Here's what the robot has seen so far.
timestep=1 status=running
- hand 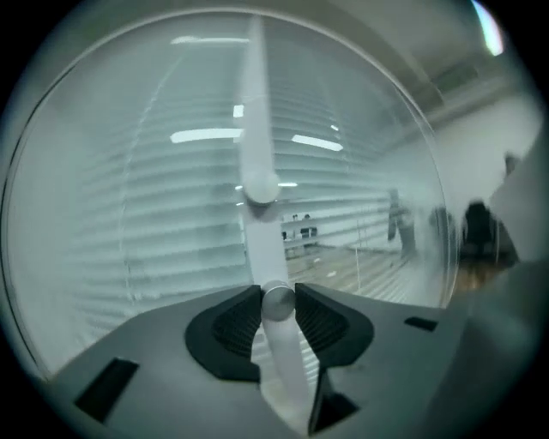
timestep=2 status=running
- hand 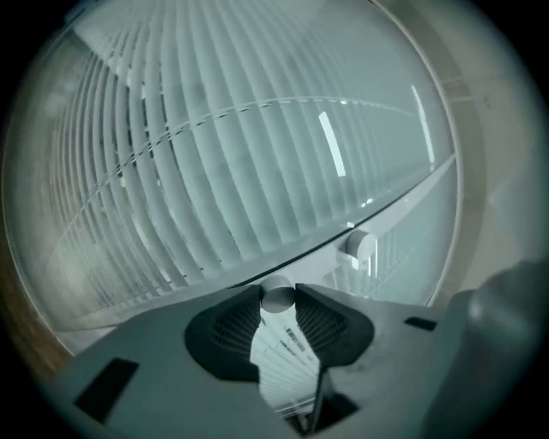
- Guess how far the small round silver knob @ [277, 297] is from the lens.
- 9.6 centimeters or so.
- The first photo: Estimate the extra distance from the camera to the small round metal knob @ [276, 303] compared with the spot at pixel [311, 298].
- By about 2.1 centimeters.
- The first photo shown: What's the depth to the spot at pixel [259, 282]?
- About 11.0 centimeters.
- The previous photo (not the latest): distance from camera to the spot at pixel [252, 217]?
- Approximately 11.6 centimeters.
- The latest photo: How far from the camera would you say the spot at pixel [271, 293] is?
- Close to 9.5 centimeters.
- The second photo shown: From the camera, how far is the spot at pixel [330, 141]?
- Looks like 12.2 centimeters.
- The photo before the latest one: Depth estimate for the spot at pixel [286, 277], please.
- The spot at pixel [286, 277] sits about 11.4 centimeters away.
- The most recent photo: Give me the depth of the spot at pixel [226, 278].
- About 10.9 centimeters.
